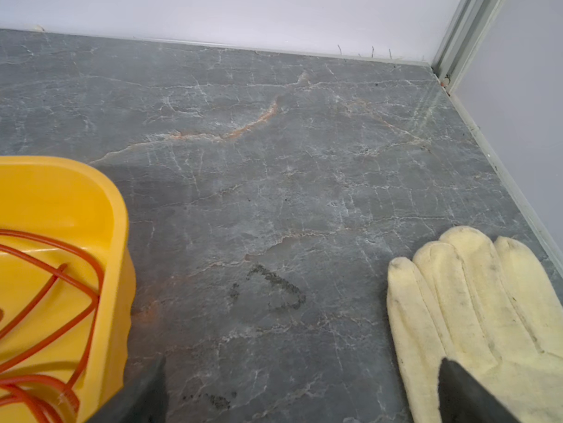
Determine if the end effector, advanced 7 inches along its pointing direction, would still be short of the glove. Answer yes or no. No
Determine if the end effector, advanced 9 inches along its pointing direction, would still be short of the yellow tub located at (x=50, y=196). Answer yes or no. No
In the wrist camera's image, what's the vertical gap between the yellow tub and the gripper's pointing direction, in inches? Up by 0.5 inches
How far across, left or right, is the yellow tub from the jaws, in inches? Left by 5.4 inches
Please report the left/right offset of the glove from the gripper. In inches, please. Right by 4.6 inches
